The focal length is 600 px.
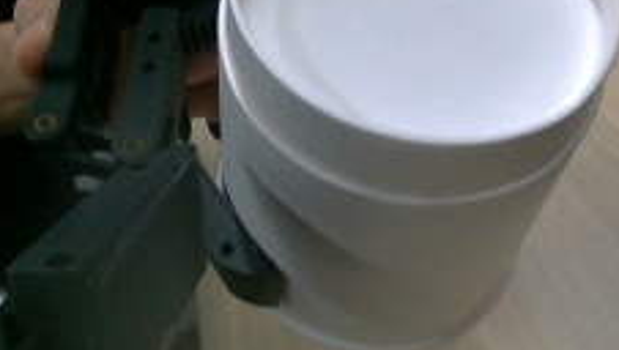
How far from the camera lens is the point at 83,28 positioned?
16.1cm

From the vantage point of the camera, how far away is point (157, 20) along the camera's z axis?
164mm

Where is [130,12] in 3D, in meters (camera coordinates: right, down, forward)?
(-0.052, -0.048, 0.180)

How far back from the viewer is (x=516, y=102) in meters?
0.084

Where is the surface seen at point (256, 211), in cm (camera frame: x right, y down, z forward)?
(-1.0, 0.7, 11.8)

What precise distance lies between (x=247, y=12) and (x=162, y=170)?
1.05 inches

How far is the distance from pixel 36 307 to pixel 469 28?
0.226 ft

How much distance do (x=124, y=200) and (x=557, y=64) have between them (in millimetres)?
65

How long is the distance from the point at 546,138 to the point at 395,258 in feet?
0.114

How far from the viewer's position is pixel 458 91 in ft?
0.279

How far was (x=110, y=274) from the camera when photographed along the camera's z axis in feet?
0.216

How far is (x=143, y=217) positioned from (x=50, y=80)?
0.097 m

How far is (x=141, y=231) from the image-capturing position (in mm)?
74

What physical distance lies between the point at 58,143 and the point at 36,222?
12.67 inches

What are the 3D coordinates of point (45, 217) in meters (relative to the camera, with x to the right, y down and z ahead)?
(-0.182, 0.029, 0.440)

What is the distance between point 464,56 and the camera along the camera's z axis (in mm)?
88

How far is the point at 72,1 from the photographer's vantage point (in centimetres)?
16.7

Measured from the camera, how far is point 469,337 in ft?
0.784
